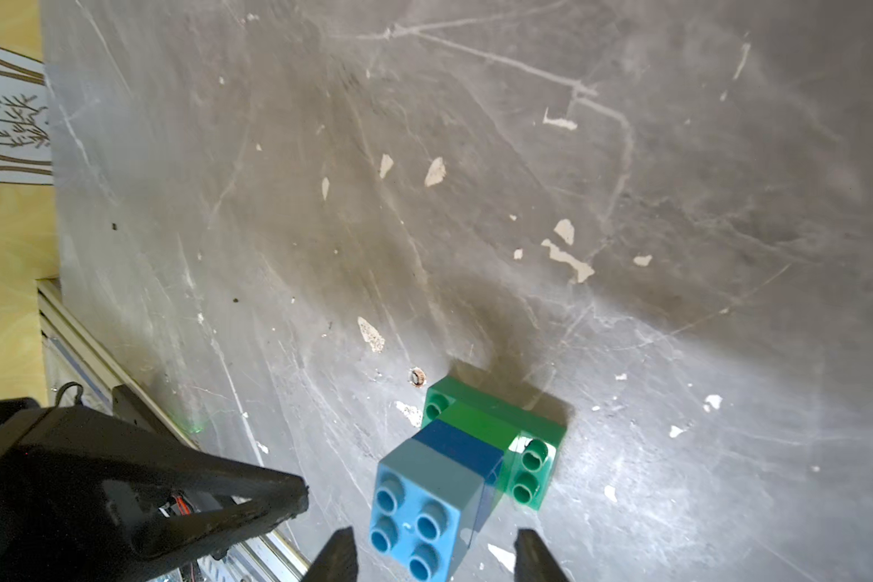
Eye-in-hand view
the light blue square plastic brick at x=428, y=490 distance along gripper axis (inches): 1
